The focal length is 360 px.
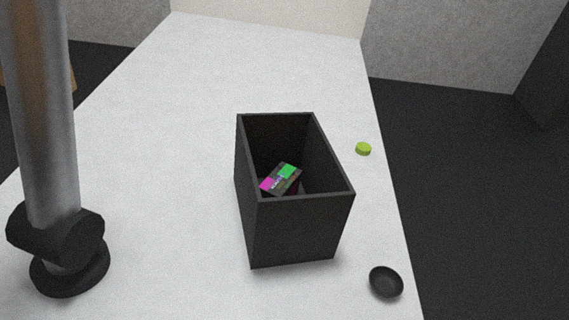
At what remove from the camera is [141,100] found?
127.9 cm

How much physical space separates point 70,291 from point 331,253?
54.2 centimetres

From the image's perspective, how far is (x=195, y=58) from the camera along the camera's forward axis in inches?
62.26

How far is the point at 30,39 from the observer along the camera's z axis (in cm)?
48.4

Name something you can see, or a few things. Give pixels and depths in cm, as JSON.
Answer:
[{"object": "bowl", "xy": [386, 282], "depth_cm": 82.7}, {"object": "cylinder", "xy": [362, 148], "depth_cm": 118.2}]

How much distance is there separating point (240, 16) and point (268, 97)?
2.652 ft

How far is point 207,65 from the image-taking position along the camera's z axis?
1541mm

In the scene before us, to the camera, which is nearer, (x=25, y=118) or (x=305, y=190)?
(x=25, y=118)

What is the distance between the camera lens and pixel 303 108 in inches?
54.07

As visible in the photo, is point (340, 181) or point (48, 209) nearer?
point (48, 209)

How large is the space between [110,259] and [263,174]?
17.33 inches

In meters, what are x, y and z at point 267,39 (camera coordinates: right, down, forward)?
(-0.086, -0.612, 1.842)

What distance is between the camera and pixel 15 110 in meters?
0.531

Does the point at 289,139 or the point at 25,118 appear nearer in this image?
the point at 25,118

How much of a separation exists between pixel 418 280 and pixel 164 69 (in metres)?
1.475

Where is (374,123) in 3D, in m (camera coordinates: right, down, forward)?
(0.338, -0.136, 1.354)

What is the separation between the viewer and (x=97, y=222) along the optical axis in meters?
0.694

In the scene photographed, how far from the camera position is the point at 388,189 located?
107.9 cm
